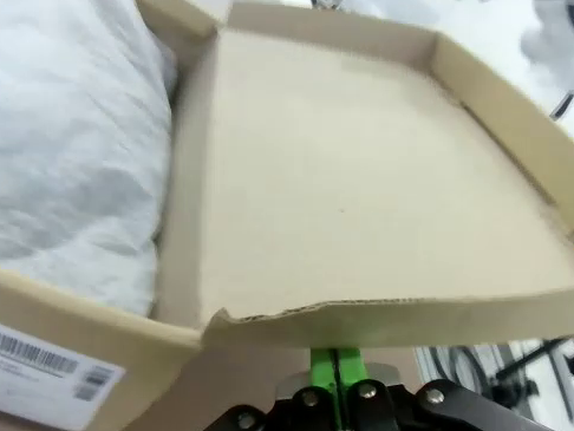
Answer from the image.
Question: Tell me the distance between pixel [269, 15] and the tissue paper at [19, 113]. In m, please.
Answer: 0.270 metres

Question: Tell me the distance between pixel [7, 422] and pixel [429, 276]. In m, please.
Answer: 0.224 metres

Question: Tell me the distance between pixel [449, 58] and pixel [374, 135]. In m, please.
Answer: 0.178 metres

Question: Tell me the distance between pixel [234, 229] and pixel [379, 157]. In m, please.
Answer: 0.121 metres

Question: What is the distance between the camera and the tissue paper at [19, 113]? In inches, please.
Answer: 6.7 inches

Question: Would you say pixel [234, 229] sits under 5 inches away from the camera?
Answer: no

